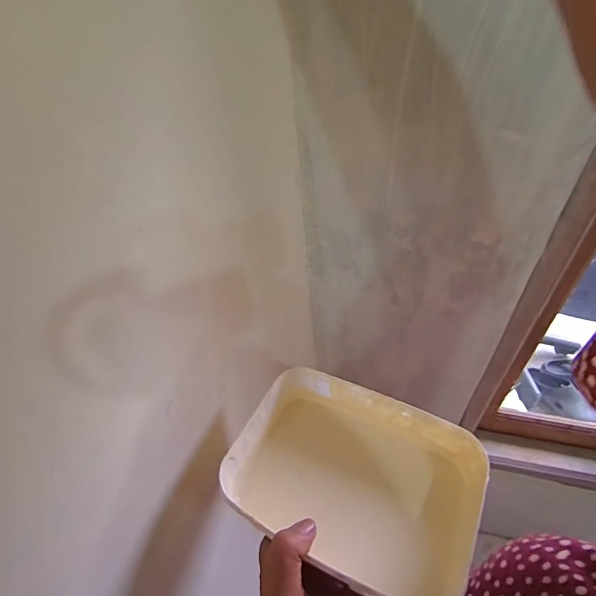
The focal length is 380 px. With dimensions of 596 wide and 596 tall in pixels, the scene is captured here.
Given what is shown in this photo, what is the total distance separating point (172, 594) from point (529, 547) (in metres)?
0.32

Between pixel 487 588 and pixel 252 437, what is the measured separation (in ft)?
0.69

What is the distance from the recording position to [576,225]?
42.1 centimetres

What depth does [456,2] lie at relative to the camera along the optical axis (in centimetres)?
29.6

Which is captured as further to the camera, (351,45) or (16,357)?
(351,45)

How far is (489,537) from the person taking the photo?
1040mm

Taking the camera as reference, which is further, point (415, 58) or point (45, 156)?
point (415, 58)

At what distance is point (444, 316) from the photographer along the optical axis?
54.3 cm

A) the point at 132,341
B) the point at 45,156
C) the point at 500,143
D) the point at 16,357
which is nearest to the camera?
the point at 16,357

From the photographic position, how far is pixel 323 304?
57.7cm

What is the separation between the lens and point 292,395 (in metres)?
0.40

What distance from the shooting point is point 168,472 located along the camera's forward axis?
1.037ft

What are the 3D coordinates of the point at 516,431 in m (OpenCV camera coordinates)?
(0.471, 0.288, 0.831)

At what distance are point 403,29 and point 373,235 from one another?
0.21 meters

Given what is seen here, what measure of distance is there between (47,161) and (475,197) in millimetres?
386

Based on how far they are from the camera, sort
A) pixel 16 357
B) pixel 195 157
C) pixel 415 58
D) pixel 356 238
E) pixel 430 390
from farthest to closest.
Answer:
pixel 430 390 → pixel 356 238 → pixel 415 58 → pixel 195 157 → pixel 16 357

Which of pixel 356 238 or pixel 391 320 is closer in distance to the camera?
pixel 356 238

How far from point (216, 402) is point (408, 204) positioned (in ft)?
0.97

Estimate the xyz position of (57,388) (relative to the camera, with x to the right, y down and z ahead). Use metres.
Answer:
(-0.123, 0.046, 0.196)

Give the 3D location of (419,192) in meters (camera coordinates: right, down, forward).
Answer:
(0.135, -0.116, 0.419)

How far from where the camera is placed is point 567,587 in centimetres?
23.9

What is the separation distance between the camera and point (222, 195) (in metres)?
0.30

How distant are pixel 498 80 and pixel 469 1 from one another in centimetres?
6.8
